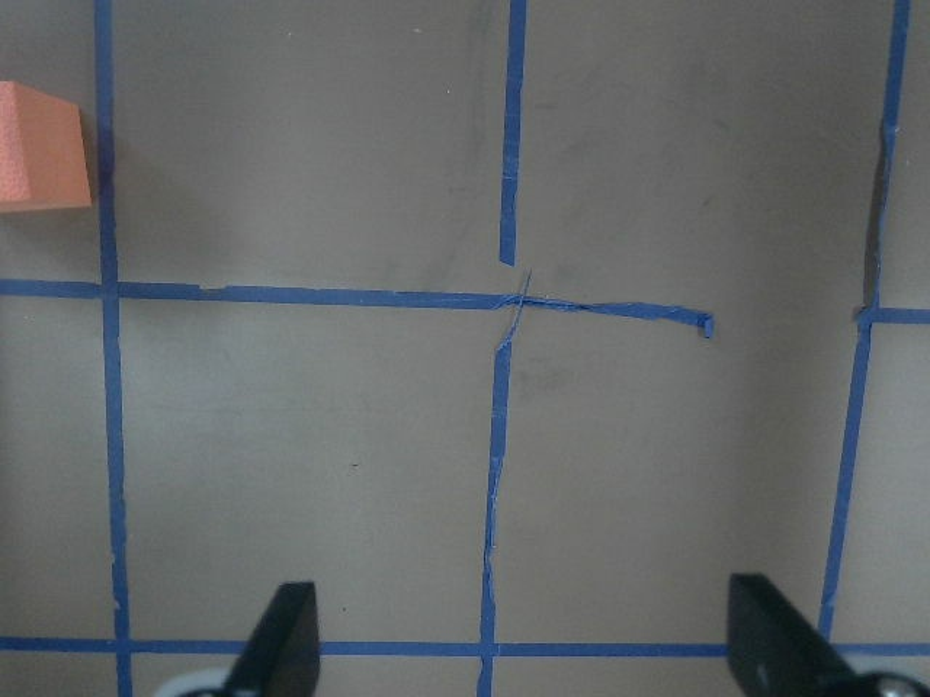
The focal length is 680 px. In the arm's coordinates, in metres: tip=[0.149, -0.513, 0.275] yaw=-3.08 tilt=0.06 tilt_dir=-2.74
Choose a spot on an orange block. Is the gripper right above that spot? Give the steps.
Orange block: at (44, 167)
Spot straight below the gripper: (467, 404)
Error right in the image ≈ -0.225 m
Error up in the image ≈ 0.144 m
Image right, in the arm's axes = (cos(yaw), sin(yaw)) = (cos(-3.08), sin(-3.08)) = (-0.998, -0.062)
Image up, in the arm's axes = (-sin(yaw), cos(yaw)) = (0.062, -0.998)
Move = error right × image right + error up × image up = -0.225 × (-0.998, -0.062) + 0.144 × (0.062, -0.998) = (0.233, -0.130) m
Goal = tip + move = (0.149, -0.513) + (0.233, -0.130) = (0.382, -0.643) m
Distance to move = √(0.233² + (-0.130)²) = 0.267 m
Lined up (within 0.02 m)? 0.267 ≥ 0.02, so no
